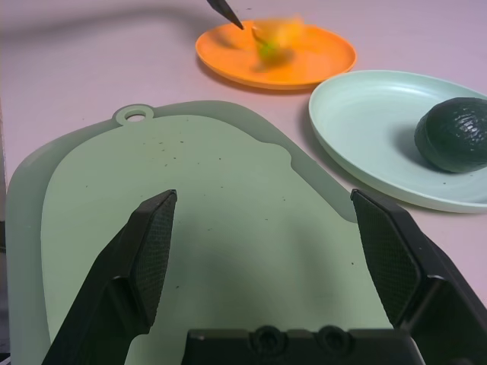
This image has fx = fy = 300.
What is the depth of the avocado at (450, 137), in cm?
21.7
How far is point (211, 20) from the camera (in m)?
0.466
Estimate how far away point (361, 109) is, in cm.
29.2
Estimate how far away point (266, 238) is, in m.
0.192
